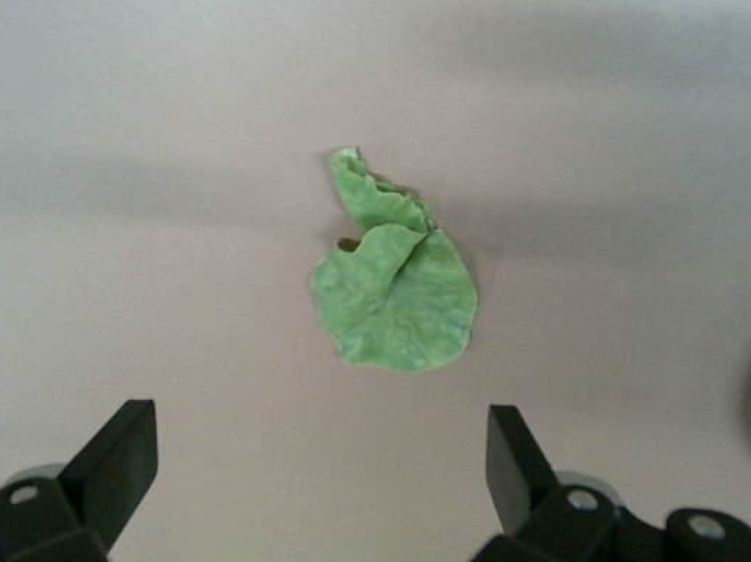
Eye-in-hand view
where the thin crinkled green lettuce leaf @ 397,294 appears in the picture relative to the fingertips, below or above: above
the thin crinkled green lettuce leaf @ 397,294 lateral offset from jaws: 3.5 centimeters right
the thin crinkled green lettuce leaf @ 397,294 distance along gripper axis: 18.7 centimeters
